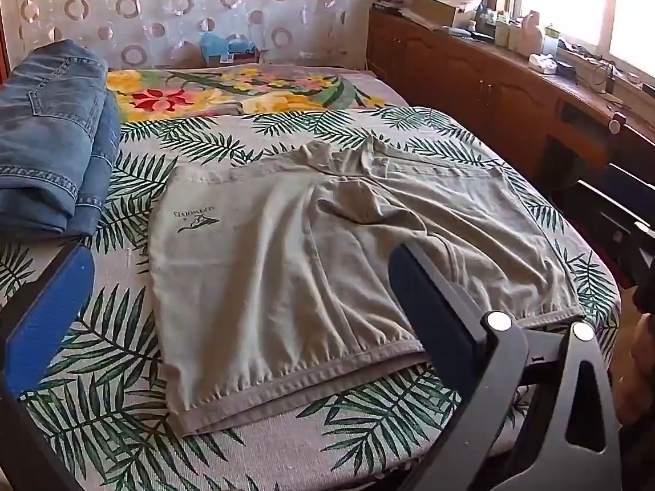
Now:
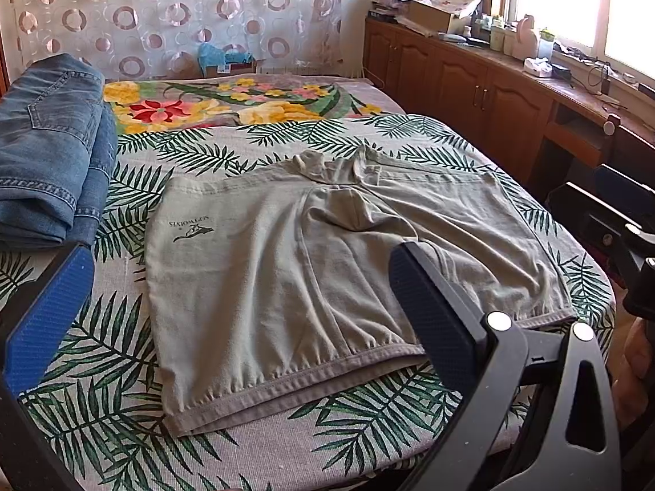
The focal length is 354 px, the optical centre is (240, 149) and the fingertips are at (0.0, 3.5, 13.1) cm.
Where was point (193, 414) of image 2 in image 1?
[199, 413]
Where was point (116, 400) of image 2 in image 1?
[118, 397]
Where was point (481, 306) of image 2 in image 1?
[489, 303]
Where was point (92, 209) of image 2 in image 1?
[94, 198]
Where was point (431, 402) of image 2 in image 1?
[440, 400]
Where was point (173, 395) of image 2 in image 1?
[177, 393]
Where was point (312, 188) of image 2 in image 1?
[320, 179]
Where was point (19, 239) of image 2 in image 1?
[18, 229]
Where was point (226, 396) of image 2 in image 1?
[233, 394]
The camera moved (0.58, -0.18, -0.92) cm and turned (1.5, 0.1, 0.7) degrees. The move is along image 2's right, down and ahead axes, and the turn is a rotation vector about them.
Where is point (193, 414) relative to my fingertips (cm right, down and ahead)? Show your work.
Match in image 1: (199, 413)
Lens distortion: too large to triangulate
Estimated depth ~ 16.3 cm
Right of the camera ~ -2.7 cm
Down from the camera ~ 15.6 cm
Offset = (right, down, depth) - fingertips = (-2.7, 15.6, 16.3) - (0.0, 3.5, 13.1) = (-2.7, 12.1, 3.2) cm
Between the fingers? no
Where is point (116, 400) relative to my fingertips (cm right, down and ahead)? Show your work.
Match in image 1: (118, 397)
Lens distortion: too large to triangulate
Estimated depth ~ 17.5 cm
Right of the camera ~ -8.0 cm
Down from the camera ~ 16.2 cm
Offset = (right, down, depth) - fingertips = (-8.0, 16.2, 17.5) - (0.0, 3.5, 13.1) = (-8.0, 12.7, 4.4) cm
Between the fingers? no
